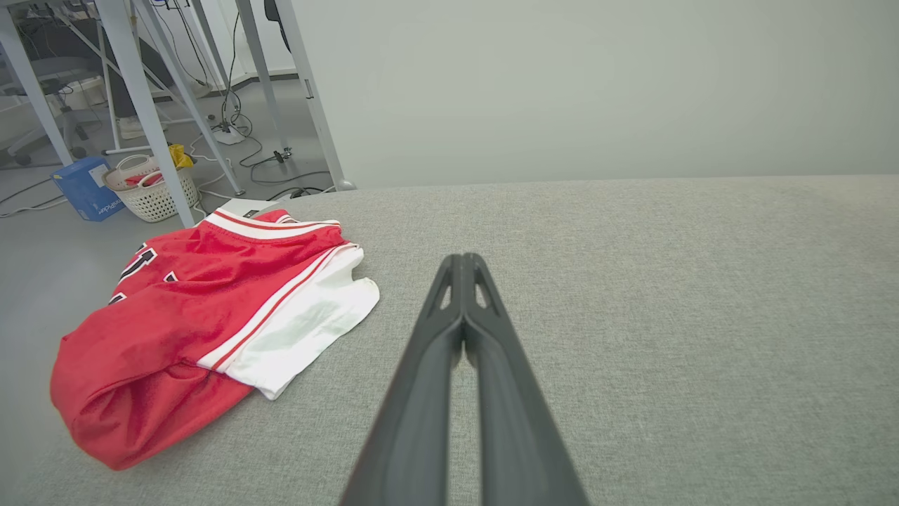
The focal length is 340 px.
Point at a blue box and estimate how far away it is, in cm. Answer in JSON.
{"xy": [76, 178], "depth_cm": 112.1}
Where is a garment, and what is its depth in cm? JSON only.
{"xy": [239, 297], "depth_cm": 28.0}
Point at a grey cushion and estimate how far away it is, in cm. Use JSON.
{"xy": [700, 290], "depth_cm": 27.0}
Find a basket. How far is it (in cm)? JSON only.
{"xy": [148, 201], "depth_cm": 113.1}
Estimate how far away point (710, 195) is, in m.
0.390
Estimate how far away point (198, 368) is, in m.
0.233
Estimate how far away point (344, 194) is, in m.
0.486
